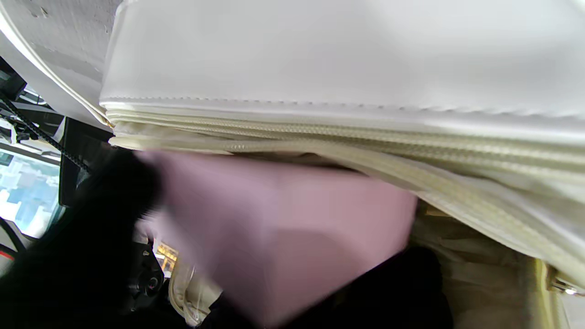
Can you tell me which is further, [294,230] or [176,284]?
[176,284]

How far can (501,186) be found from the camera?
0.055 meters

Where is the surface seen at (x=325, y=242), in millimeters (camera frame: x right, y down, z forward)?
(11, 19, 68)

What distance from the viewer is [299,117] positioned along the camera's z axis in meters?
0.066

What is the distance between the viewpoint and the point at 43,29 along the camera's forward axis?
26.2 centimetres

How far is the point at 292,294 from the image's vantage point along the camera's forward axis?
0.220ft

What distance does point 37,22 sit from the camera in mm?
256

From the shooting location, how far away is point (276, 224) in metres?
0.066

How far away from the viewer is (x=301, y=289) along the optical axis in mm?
67

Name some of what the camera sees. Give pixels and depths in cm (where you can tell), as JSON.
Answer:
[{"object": "pouch", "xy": [284, 228], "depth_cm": 6.6}, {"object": "zipper", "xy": [319, 143]}]

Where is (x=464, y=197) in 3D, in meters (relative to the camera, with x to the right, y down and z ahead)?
(0.041, 0.005, 0.057)

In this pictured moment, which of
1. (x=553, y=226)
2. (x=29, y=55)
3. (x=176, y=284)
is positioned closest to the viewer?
(x=553, y=226)

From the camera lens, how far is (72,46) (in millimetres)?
280

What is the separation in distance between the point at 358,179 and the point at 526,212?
3.6 cm

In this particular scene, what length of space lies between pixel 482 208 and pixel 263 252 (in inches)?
2.10

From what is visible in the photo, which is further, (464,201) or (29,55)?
(29,55)
